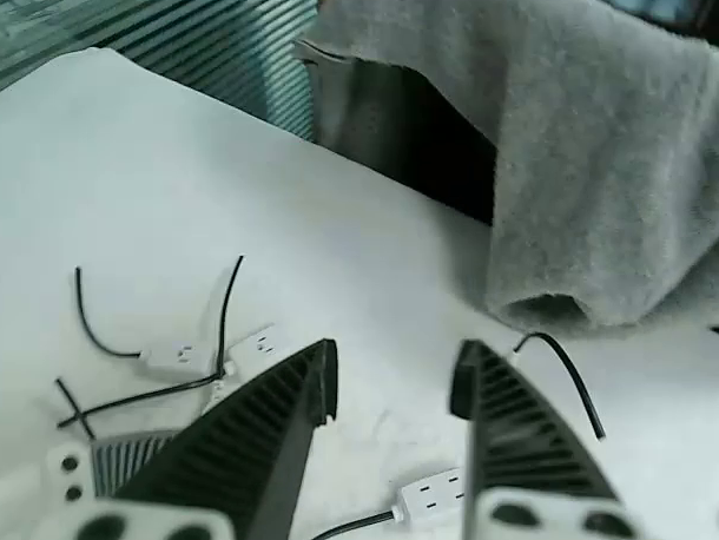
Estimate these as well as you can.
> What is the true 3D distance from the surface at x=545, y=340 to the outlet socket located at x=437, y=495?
Around 16.5 centimetres, point to point.
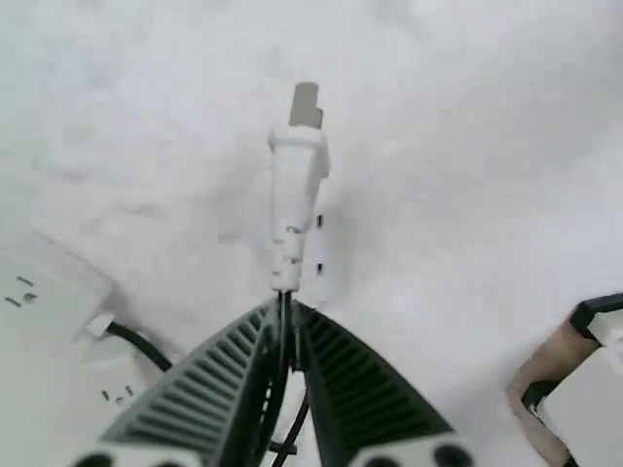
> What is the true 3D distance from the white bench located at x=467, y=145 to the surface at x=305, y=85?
Around 6.9 centimetres, point to point.
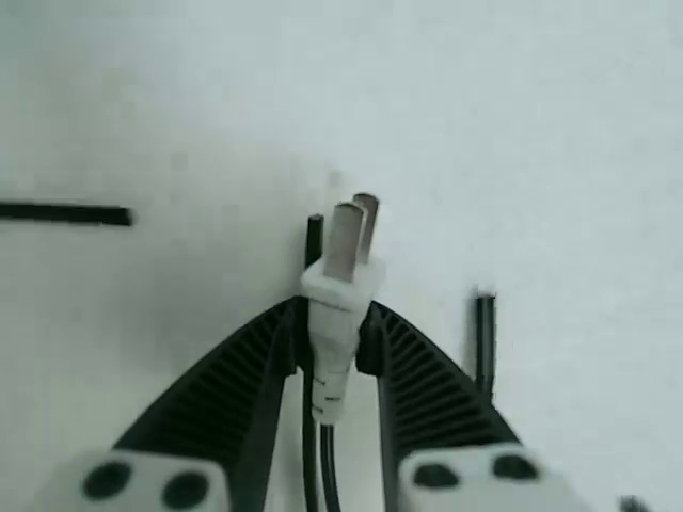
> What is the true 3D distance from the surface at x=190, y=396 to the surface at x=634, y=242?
Around 13.2 centimetres, point to point.
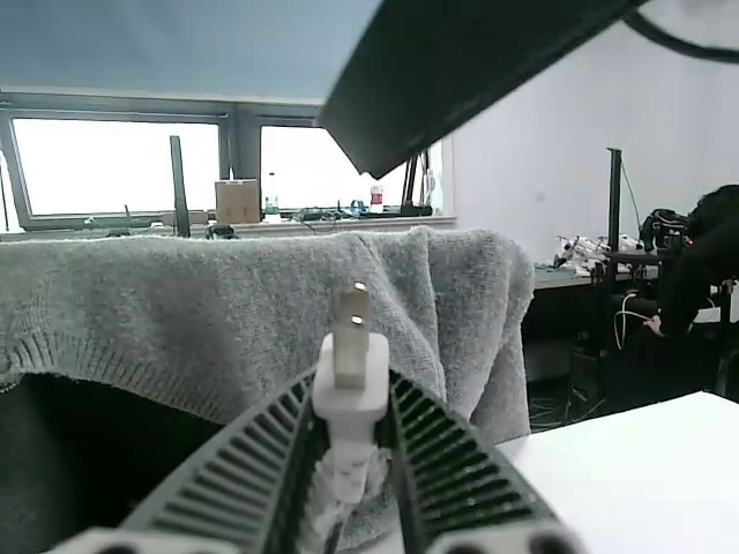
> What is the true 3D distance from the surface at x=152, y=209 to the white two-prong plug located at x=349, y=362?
Around 219.9 centimetres, point to point.
